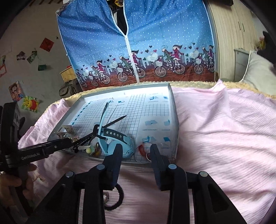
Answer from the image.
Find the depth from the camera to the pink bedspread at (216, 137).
around 14.9 centimeters

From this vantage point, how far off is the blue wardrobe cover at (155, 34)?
around 62.8 centimeters

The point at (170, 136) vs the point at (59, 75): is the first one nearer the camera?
yes

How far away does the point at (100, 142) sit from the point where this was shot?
around 16.3 centimeters

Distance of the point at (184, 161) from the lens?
around 14.7 centimeters

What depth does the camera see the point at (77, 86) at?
around 119.2 centimeters

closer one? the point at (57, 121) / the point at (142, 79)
the point at (57, 121)

